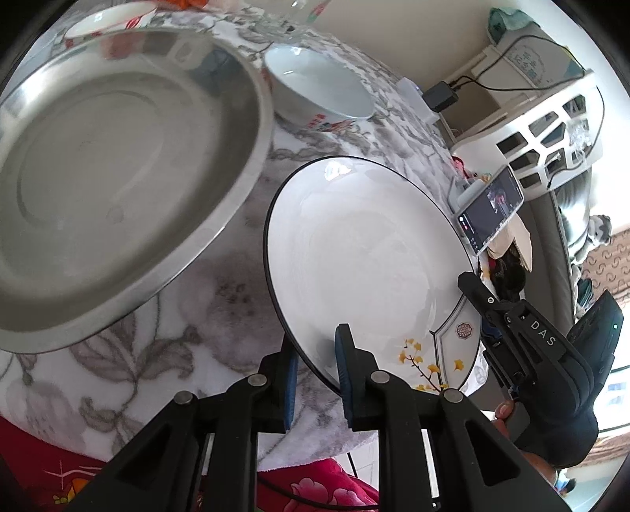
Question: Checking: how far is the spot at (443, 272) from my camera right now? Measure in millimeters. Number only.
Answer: 193

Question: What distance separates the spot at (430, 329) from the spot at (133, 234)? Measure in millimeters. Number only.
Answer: 212

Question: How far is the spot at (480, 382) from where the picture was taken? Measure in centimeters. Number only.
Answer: 27.3

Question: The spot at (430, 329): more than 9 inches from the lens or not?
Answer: No.

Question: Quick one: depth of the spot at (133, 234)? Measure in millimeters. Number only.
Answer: 94

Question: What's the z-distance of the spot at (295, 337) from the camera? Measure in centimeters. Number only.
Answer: 9.8

